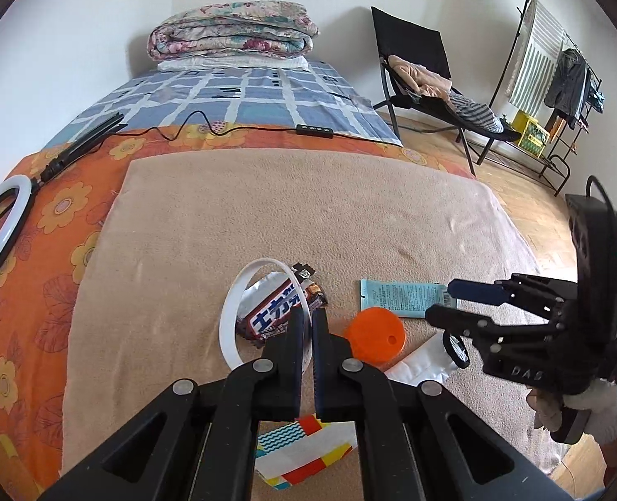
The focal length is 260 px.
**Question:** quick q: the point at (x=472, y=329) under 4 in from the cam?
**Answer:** no

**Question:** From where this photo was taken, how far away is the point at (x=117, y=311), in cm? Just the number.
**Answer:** 16.6

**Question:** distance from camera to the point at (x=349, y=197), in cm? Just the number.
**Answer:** 30.5

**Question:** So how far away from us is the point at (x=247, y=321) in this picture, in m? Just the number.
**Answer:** 0.180

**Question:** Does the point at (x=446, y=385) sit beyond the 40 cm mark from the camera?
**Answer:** no

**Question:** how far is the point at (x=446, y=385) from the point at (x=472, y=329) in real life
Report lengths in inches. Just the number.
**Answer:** 3.2

